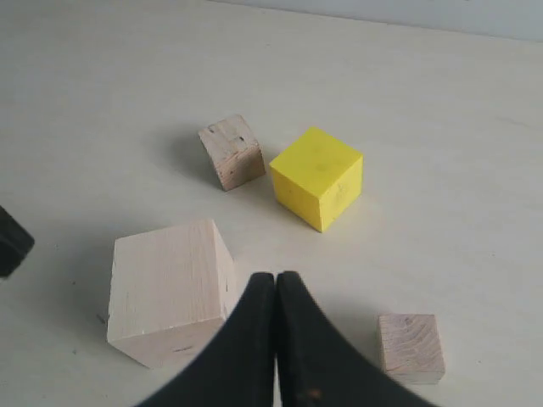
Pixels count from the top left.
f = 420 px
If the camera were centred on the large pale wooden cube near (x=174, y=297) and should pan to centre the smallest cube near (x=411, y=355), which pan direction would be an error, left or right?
left
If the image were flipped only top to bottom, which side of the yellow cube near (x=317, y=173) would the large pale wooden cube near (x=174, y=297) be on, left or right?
left
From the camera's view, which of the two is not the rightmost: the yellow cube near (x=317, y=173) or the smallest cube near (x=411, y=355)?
the yellow cube
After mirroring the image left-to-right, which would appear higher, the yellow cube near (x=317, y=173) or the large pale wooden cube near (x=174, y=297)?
the yellow cube
